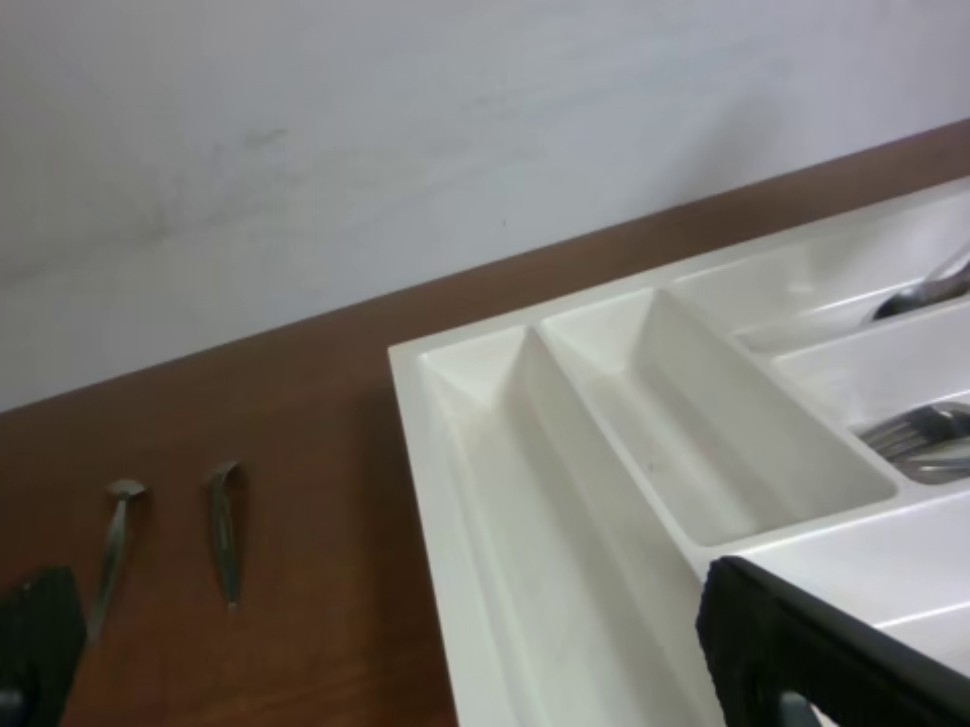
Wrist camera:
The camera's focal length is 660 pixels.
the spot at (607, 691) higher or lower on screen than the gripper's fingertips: lower
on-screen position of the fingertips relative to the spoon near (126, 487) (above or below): below
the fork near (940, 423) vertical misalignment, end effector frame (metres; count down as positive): +0.083
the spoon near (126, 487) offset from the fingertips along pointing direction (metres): 0.298
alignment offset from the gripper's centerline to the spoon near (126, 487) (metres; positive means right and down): (-0.187, +0.203)
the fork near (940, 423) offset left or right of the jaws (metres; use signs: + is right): +0.250
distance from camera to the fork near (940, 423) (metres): 0.298
